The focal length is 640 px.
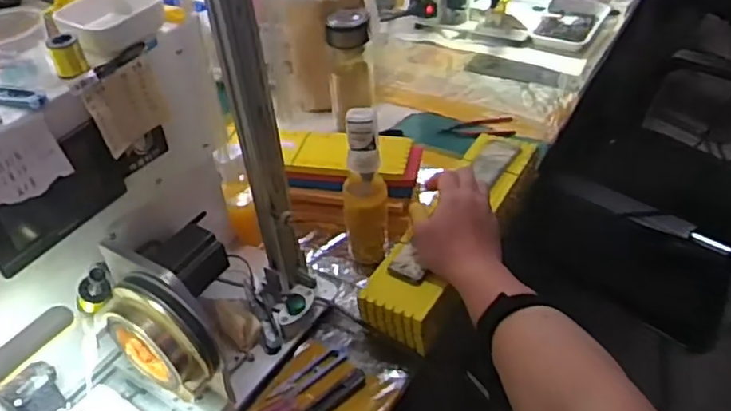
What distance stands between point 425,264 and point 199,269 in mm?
256

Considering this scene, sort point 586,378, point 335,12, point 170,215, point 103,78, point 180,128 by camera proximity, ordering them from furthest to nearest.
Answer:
point 335,12
point 170,215
point 180,128
point 103,78
point 586,378

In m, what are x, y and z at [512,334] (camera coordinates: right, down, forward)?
(0.128, 0.113, 0.565)

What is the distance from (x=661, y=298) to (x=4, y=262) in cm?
102.3

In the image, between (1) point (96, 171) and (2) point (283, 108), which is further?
(2) point (283, 108)

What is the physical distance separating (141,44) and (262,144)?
150 mm

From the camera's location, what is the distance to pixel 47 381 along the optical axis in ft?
1.938

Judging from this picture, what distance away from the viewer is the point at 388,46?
4.388 feet

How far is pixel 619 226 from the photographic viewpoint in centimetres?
108.6

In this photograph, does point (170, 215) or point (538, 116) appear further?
point (538, 116)

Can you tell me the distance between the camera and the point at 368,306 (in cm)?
71.3

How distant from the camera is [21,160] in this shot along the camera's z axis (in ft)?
1.652

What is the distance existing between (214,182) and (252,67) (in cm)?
22.7

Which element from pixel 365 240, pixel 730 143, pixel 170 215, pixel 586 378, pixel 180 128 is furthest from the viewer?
pixel 730 143

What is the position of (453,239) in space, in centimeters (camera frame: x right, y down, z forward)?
(9.4, 3.7, 69.8)

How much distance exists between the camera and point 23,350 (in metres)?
0.436

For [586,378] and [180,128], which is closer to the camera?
[586,378]

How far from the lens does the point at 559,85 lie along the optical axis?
1.202 meters

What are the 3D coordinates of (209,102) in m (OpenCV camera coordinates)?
(-0.166, -0.110, 0.671)

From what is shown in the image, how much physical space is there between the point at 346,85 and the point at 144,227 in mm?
434

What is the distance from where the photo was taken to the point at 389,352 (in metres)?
0.735

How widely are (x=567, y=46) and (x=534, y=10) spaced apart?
0.428 ft

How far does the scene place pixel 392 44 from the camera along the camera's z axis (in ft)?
4.382
